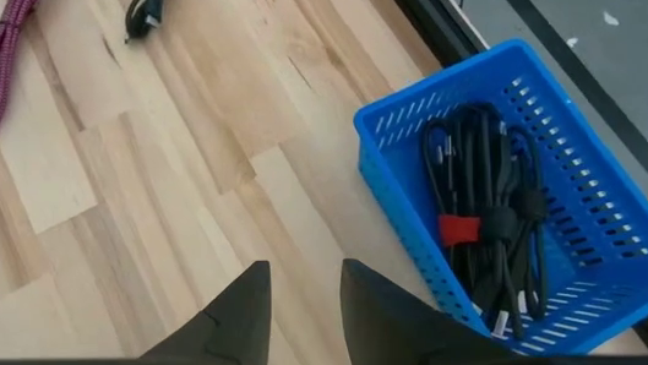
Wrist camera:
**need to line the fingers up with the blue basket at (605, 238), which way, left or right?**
right

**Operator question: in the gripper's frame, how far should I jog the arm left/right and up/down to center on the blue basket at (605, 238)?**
right: 7.0 inches, down: 1.5 inches

